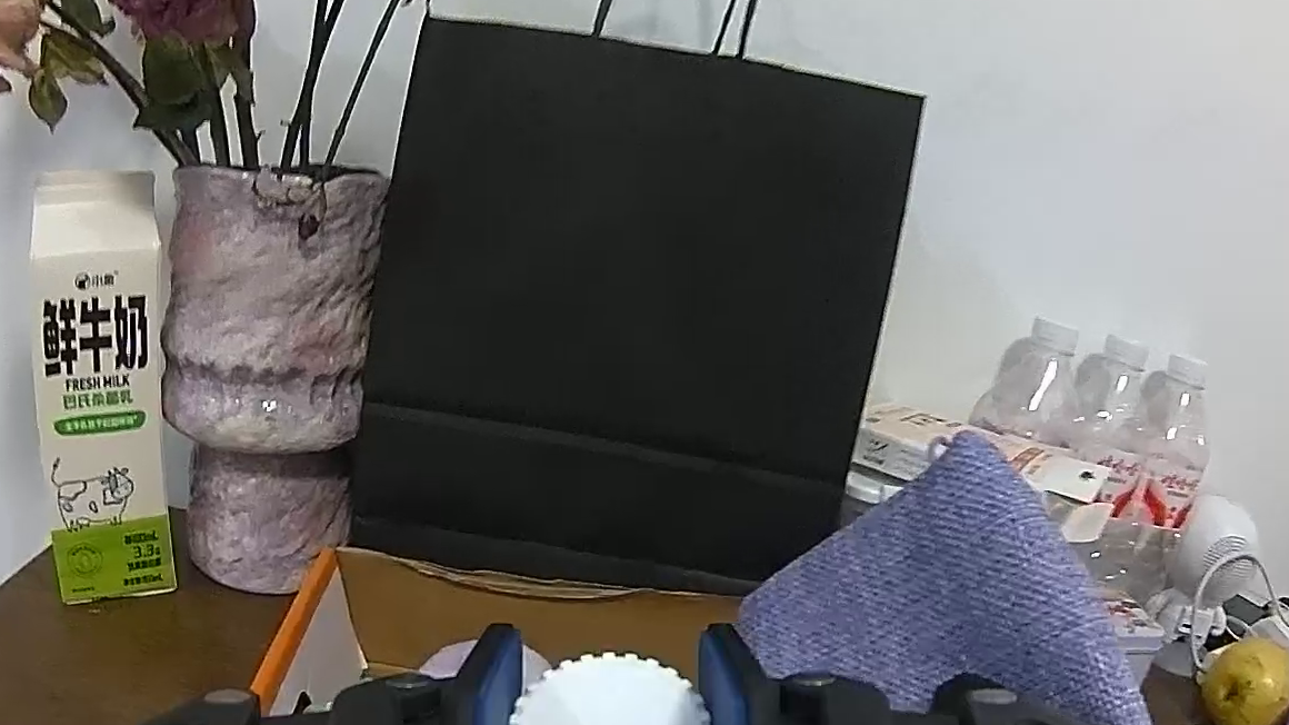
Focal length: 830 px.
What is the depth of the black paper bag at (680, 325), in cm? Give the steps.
Real span ≈ 24.9 cm
Edge pixels: (378, 278), (872, 356)
Span in pixels = sqrt((872 - 378)^2 + (356 - 278)^2) = 500 px
Distance from the camera = focal length * real span / span in pixels = 830 * 24.9 / 500 = 41.3 cm
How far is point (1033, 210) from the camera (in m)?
0.484
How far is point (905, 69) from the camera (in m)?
0.460
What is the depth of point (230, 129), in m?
0.434
